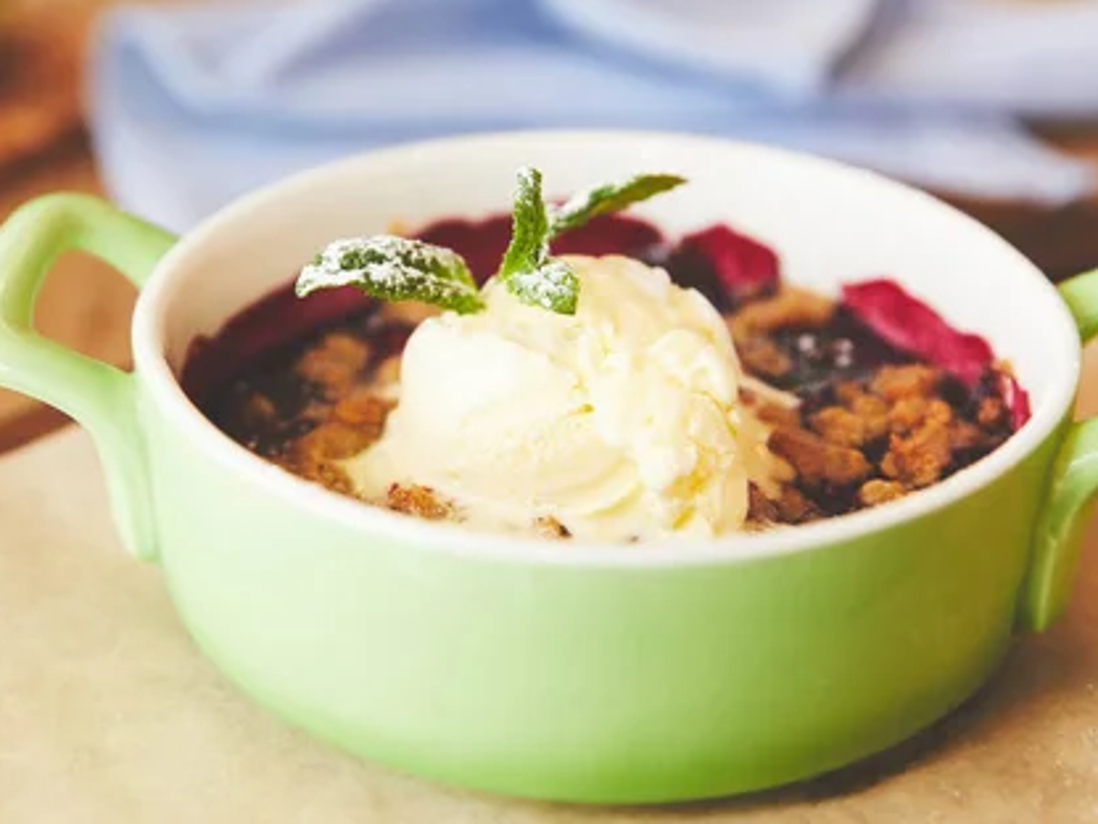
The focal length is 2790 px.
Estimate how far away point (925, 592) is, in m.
0.343
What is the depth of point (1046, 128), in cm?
56.7
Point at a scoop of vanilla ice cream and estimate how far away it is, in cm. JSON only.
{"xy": [576, 410], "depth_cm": 37.1}
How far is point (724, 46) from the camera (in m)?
0.542
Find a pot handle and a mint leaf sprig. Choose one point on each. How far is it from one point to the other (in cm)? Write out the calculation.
Pot handle: pixel (51, 363), depth: about 37.2 cm
Mint leaf sprig: pixel (455, 273), depth: about 37.9 cm
Gap in the image plane: about 5.5 cm
Depth gap = 37.9 - 37.2 = 0.7 cm
Straight-line distance = sqrt(gap in the image plane^2 + depth gap^2) = sqrt(5.5^2 + 0.7^2) = 5.5 cm
